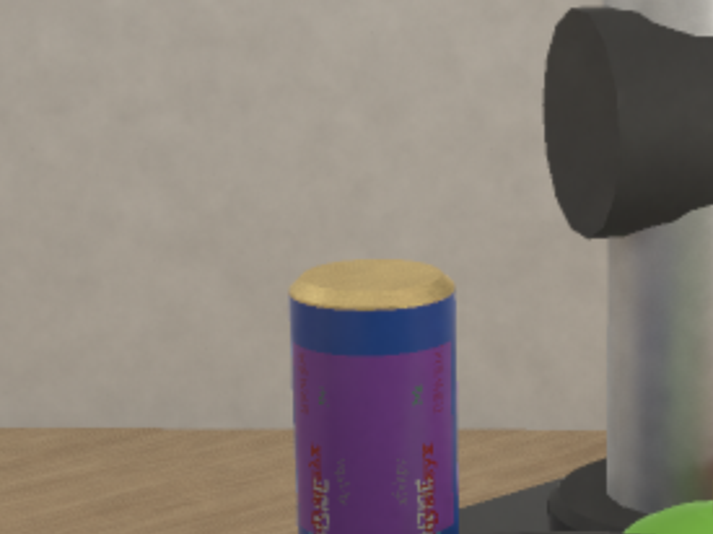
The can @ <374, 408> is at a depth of 26.1 inches.
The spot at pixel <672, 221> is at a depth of 28.1 inches.
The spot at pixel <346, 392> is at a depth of 26.1 inches.
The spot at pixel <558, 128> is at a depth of 29.3 inches.
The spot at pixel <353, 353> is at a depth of 25.9 inches.
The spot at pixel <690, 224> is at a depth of 28.0 inches.
